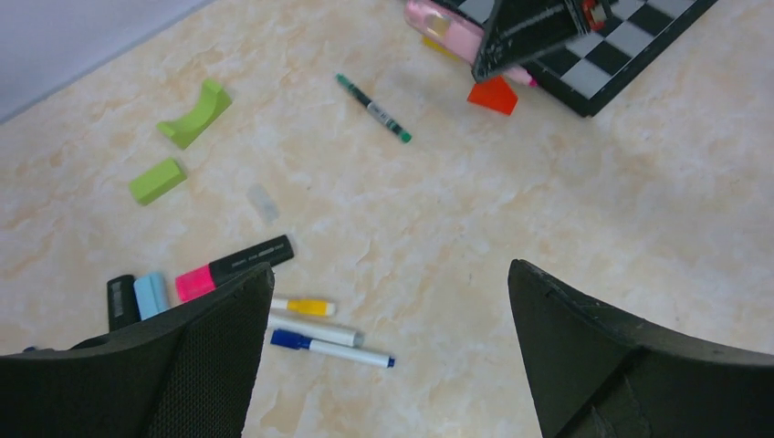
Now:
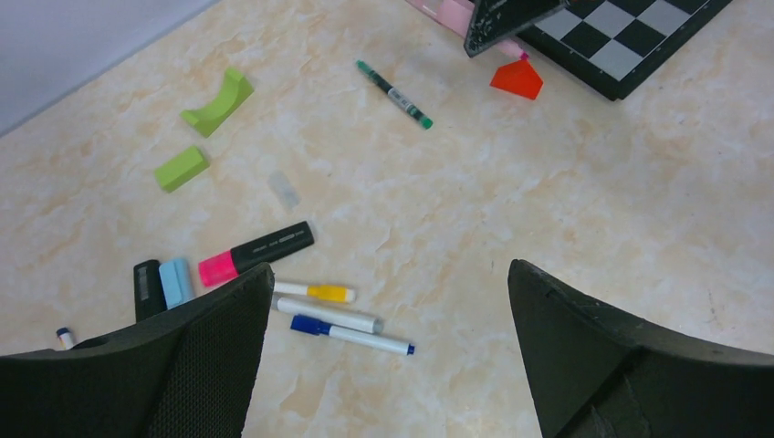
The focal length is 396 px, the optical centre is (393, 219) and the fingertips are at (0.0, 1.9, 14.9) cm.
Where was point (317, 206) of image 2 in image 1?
[296, 219]
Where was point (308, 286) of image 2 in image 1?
[287, 300]
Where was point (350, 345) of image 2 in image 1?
[331, 359]
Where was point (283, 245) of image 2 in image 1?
[262, 259]
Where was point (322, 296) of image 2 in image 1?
[302, 310]
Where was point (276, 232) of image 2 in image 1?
[255, 245]
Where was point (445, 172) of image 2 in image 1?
[424, 186]
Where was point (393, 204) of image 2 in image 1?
[373, 218]
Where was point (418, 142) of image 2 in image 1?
[397, 156]
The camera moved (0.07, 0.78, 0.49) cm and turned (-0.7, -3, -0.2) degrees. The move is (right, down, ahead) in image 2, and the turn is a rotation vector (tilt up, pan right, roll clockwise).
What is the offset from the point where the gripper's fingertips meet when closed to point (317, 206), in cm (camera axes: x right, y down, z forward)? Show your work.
Same point in image 1: (296, 219)
Lens distortion: small
Corrected for the turn = (296, 219) rotated by (0.7, 3, 0.2) degrees = (318, 214)
Parallax in y = 214 - 206 = 8 px, too small to triangulate
Estimated depth ≈ 37.8 cm
Right of the camera = (x - centre x) × depth / focal length = (317 - 393) × 37.8 / 396 = -7.3 cm
Down from the camera = (y - centre y) × depth / focal length = (206 - 219) × 37.8 / 396 = -1.2 cm
From the fingertips = (right, down, depth) - fingertips = (-7.3, -1.2, 37.8) - (0.0, 1.9, 14.9) = (-7.3, -3.1, 22.9) cm
Is that point where the fingertips would close? no
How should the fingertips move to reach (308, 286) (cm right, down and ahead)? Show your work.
Same point in image 1: (287, 300)
Lens distortion: small
Corrected for the turn = (287, 300) rotated by (0.7, 3, 0.2) degrees = (309, 294)
Parallax in y = 294 - 286 = 8 px, too small to triangulate
Estimated depth ≈ 34.1 cm
Right of the camera = (x - centre x) × depth / focal length = (308 - 393) × 34.1 / 396 = -7.3 cm
Down from the camera = (y - centre y) × depth / focal length = (286 - 219) × 34.1 / 396 = 5.8 cm
From the fingertips = (right, down, depth) - fingertips = (-7.3, 5.8, 34.1) - (0.0, 1.9, 14.9) = (-7.3, 3.9, 19.2) cm
Is that point where the fingertips would close? no
